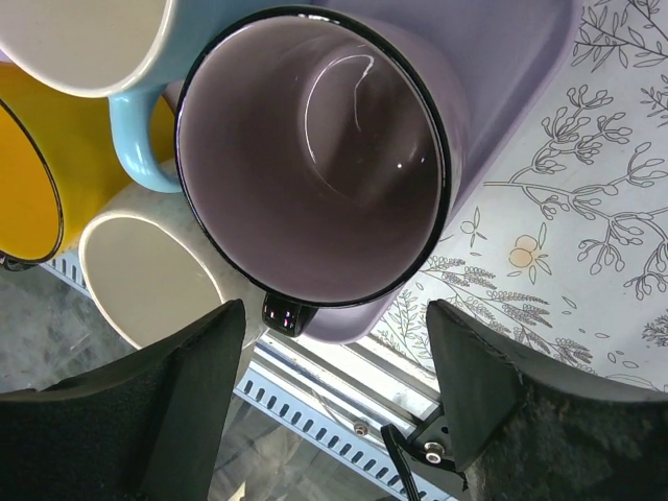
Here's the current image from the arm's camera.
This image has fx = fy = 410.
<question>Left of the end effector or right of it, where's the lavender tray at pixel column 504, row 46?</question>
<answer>right</answer>
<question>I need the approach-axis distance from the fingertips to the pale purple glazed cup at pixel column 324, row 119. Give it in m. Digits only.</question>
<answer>0.086</answer>
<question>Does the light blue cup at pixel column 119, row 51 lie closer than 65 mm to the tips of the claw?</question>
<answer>Nope</answer>
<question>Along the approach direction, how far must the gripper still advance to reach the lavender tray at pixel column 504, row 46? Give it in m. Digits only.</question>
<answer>0.083</answer>
